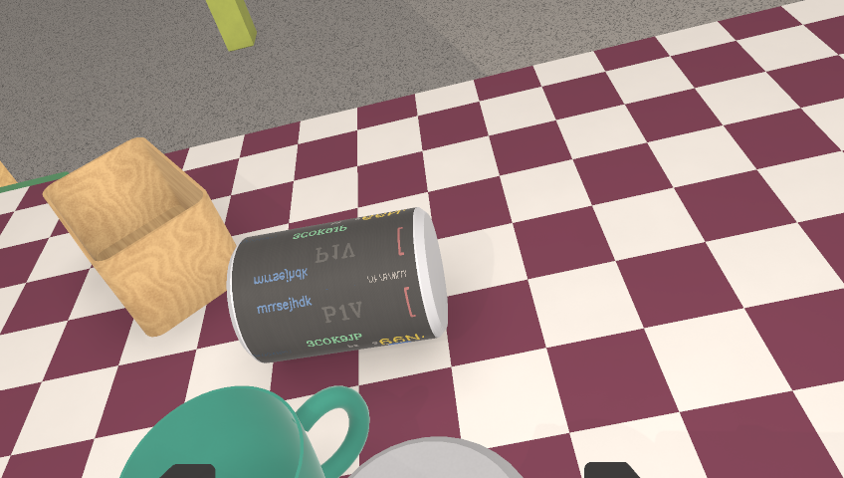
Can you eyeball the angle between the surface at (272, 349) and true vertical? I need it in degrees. 5
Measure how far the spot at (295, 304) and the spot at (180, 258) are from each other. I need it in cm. 12
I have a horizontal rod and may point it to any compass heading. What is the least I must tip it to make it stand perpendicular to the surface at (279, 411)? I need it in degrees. 3
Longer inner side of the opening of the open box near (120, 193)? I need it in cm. 12
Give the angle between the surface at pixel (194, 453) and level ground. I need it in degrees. 85
